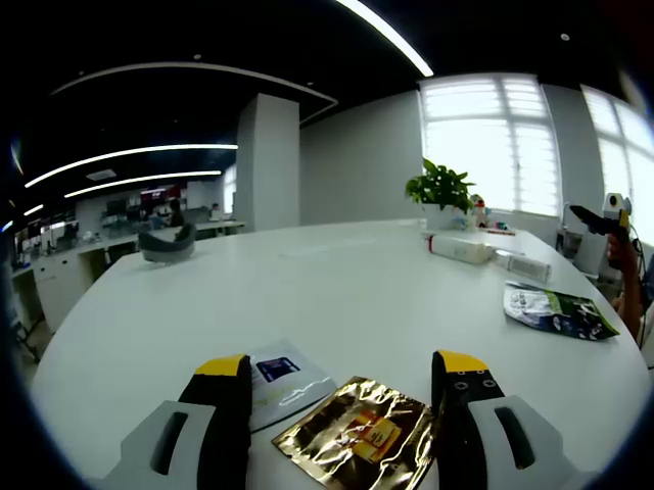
**Question:** Distance of the spot at (x=416, y=211) from the lens? [cm] Format: JSON
**Answer:** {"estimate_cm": 244}

**Question:** Depth estimate for the spot at (x=277, y=184), please. [cm] Format: JSON
**Answer:** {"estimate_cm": 264}

**Question:** Is the spot at (x=328, y=307) less than 45 cm from the camera? Format: JSON
**Answer:** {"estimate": true}

